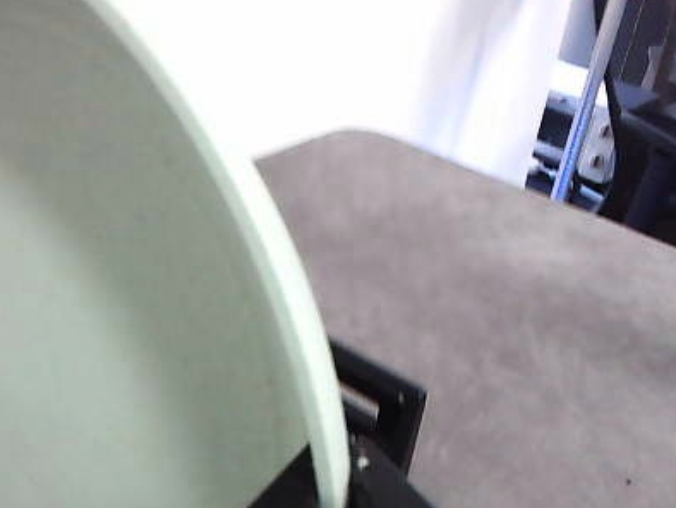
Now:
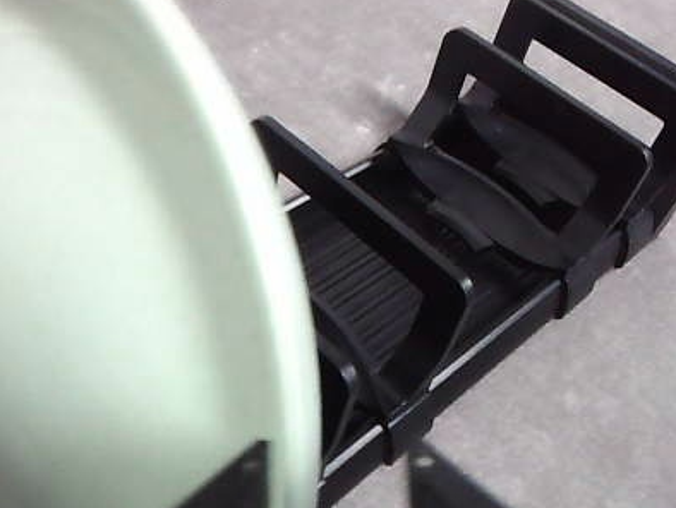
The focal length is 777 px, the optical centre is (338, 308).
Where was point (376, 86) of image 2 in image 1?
hidden
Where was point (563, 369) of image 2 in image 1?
out of view
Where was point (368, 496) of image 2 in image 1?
out of view
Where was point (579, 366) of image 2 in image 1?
out of view
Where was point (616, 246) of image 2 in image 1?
hidden
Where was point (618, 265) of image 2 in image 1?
out of view
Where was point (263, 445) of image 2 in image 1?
on the gripper
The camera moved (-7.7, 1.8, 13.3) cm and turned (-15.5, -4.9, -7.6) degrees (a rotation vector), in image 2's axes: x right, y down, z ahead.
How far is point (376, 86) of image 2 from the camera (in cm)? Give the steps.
In image 1: hidden, so can't triangulate
Estimated depth ≈ 44.4 cm
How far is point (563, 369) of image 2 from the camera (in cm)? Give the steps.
In image 1: out of view, so can't triangulate
Estimated depth ≈ 33.1 cm
